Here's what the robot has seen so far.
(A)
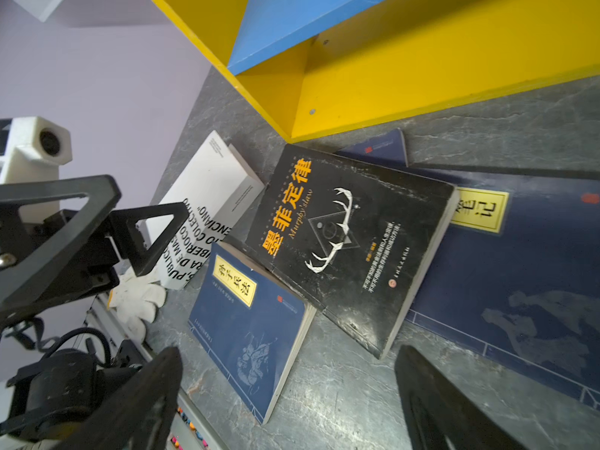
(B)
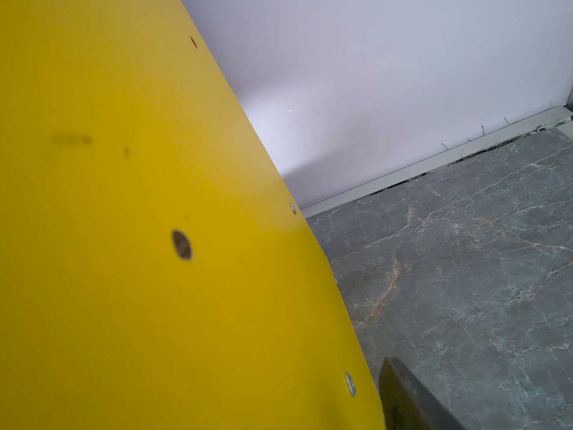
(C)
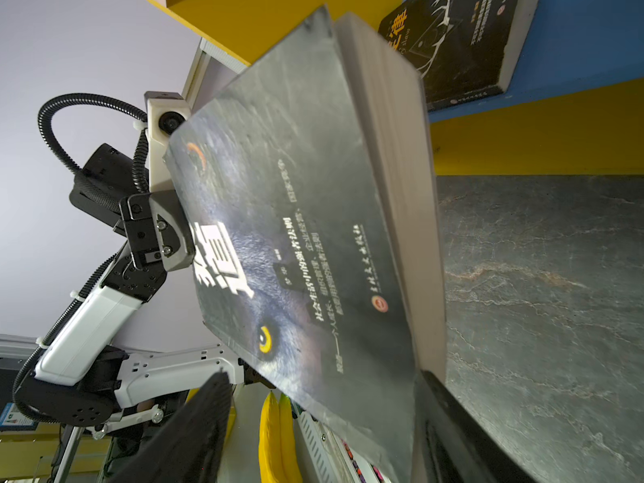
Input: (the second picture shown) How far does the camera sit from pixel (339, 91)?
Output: Estimated at 32.2 cm.
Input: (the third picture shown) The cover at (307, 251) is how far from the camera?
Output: The cover at (307, 251) sits about 11.1 cm away.
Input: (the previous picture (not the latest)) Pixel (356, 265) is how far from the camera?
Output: That's 33.5 cm.
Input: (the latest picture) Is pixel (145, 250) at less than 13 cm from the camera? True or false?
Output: False
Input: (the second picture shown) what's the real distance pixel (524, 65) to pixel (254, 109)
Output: Best guess: 31.4 cm.
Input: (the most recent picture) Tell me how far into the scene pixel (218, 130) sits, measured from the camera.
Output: Close to 12.4 cm.
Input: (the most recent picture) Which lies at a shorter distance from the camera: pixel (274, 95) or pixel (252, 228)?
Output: Closer: pixel (274, 95)
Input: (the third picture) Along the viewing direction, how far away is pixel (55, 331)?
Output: 33.8 cm.
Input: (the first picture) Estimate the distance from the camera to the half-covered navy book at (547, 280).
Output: 18.9 cm or so.
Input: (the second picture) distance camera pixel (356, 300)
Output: About 31.1 cm from the camera.
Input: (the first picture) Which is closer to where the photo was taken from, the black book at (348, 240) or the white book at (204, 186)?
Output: I'd say the black book.
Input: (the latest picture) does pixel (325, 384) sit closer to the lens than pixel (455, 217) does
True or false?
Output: True
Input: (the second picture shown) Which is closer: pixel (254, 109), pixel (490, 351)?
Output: It's pixel (490, 351).
